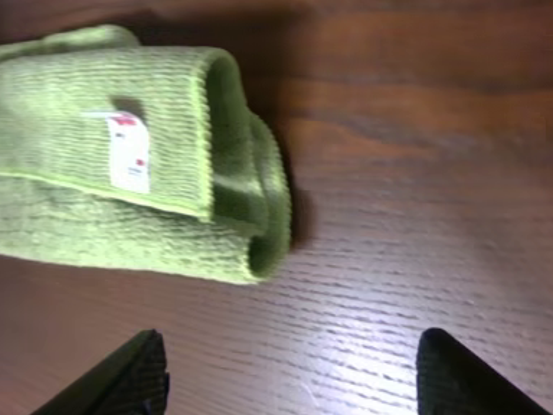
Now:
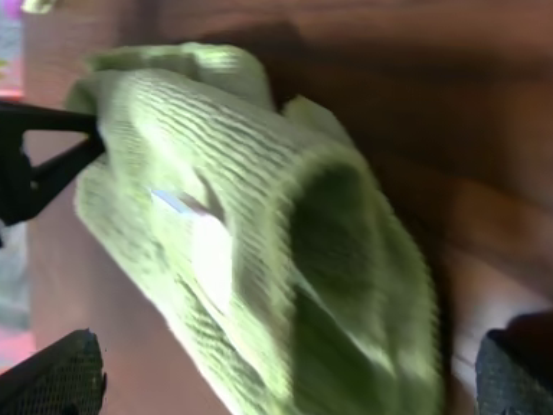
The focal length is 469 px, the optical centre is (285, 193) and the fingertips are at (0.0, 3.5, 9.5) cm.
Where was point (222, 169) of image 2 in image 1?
[152, 75]
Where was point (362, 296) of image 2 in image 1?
[240, 147]
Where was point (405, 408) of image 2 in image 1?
[271, 216]
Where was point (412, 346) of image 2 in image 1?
[272, 175]
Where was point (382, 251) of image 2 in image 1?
[248, 118]
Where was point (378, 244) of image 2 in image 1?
[246, 113]
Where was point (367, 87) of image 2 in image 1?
[216, 41]
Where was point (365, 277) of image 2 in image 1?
[240, 135]
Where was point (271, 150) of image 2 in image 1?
[185, 55]
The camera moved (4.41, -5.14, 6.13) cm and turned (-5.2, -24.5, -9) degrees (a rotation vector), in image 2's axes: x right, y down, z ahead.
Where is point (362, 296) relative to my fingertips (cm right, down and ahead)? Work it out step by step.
Same point in image 1: (240, 147)
Lens distortion: small
Corrected for the turn = (240, 147) rotated by (5.2, 24.5, 9) degrees = (459, 109)
Shift in y = 109 − 296 = -187 px
Pixels from centre = 109 − 193 = -84 px
Depth = (focal length × move down − pixels from centre × move ahead) ÷ shift = (469 × (-5.14) − (-84) × 6.13) ÷ (-187) = (-2410.66 − (-514.92)) ÷ (-187) = -1895.74 ÷ (-187) = 10.1 cm
Right of the camera = (x − centre x) × depth ÷ focal length = (362 − 285) × 10.1 ÷ 469 = 1.7 cm
Down from the camera = (y − centre y) × depth ÷ focal length = (296 − 193) × 10.1 ÷ 469 = 2.2 cm
Offset = (right, down, depth) − fingertips = (1.7, 2.2, 10.1) − (0.0, 3.5, 9.5) = (1.7, -1.3, 0.6) cm
Between the fingers? maybe
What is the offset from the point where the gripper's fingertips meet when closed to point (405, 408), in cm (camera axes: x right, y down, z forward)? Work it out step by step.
Same point in image 1: (271, 216)
Lens distortion: small
Corrected for the turn = (271, 216) rotated by (5.2, 24.5, 9) degrees = (481, 187)
Shift in y = 187 − 408 = -221 px
Pixels from centre = 187 − 193 = -6 px
Depth = (focal length × move down − pixels from centre × move ahead) ÷ shift = (469 × (-5.14) − (-6) × 6.13) ÷ (-221) = (-2410.66 − (-36.78)) ÷ (-221) = -2373.88 ÷ (-221) = 10.7 cm
Right of the camera = (x − centre x) × depth ÷ focal length = (405 − 285) × 10.7 ÷ 469 = 2.7 cm
Down from the camera = (y − centre y) × depth ÷ focal length = (408 − 193) × 10.7 ÷ 469 = 4.9 cm
Offset = (right, down, depth) − fingertips = (2.7, 4.9, 10.7) − (0.0, 3.5, 9.5) = (2.7, 1.4, 1.2) cm
Between the fingers? no
